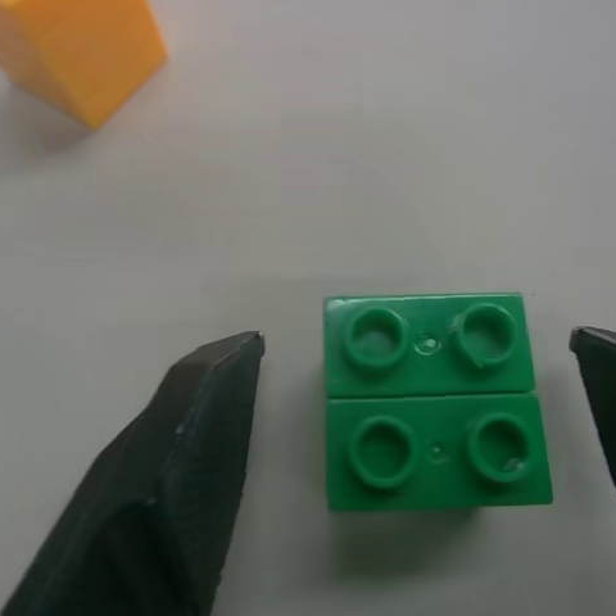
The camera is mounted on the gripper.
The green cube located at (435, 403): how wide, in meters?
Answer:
~0.04 m
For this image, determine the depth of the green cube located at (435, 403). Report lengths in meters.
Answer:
~0.09 m
